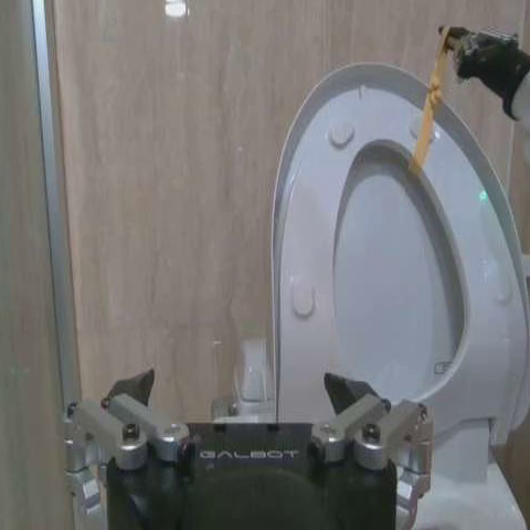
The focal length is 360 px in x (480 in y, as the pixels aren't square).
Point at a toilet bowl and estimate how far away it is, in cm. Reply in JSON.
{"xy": [401, 292], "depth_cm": 58.4}
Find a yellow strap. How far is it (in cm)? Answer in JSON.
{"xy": [415, 165], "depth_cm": 55.6}
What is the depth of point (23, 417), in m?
0.733
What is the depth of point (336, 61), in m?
0.810
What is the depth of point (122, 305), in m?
0.810
